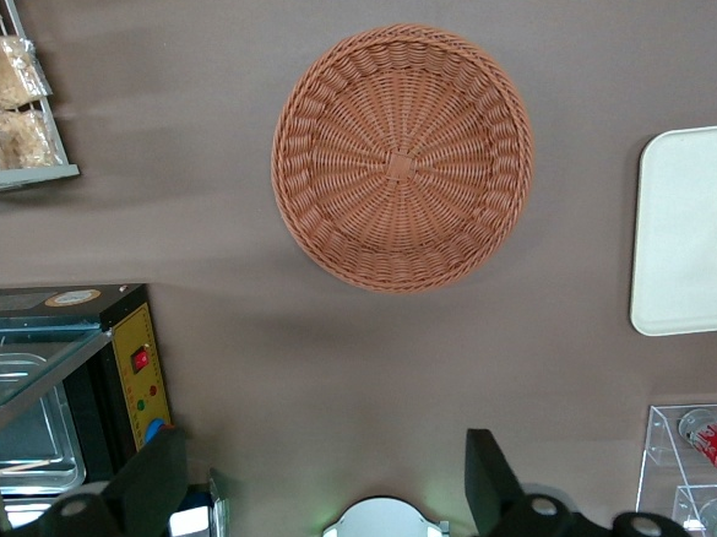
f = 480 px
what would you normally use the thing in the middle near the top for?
it's normally used for holding or serving things like bread or fruit.
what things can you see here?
there's a round woven basket, a white tray, a black and yellow machine with a glass front, a rack of wrapped food, a clear bin with a red and silver can, and a white rounded object at the bottom.
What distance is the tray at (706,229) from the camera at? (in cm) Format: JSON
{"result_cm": 59.6}
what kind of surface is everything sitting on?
a plain grey-brown surface
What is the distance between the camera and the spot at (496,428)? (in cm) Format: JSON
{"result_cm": 68.9}
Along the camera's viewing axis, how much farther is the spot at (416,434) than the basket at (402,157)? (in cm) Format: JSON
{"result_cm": 12.2}
